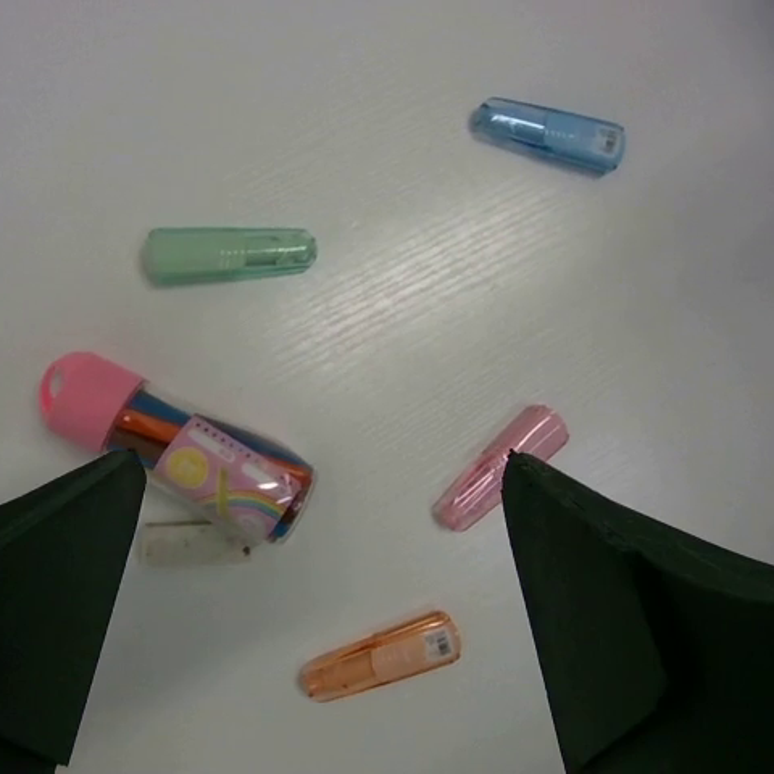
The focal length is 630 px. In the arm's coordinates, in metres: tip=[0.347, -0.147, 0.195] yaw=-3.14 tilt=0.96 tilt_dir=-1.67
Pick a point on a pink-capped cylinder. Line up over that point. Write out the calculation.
Pink-capped cylinder: pixel (244, 482)
Going straight down, the gripper lands at: (283, 452)
Offset right in the picture ≈ -0.018 m
Offset up in the picture ≈ -0.013 m
Picture right, in the arm's axes = (cos(yaw), sin(yaw)) = (cos(-3.14), sin(-3.14)) = (-1.000, -0.002)
Picture up, in the arm's axes = (-sin(yaw), cos(yaw)) = (0.002, -1.000)
Move = offset right · picture right + offset up · picture up = -0.018 · (-1.000, -0.002) + (-0.013) · (0.002, -1.000) = (0.018, 0.013) m
Goal = tip + move = (0.347, -0.147) + (0.018, 0.013) = (0.365, -0.134) m
Length of the move = √(0.018² + 0.013²) = 0.022 m
Lined up already (within 0.02 m)? 0.022 ≥ 0.02, so no
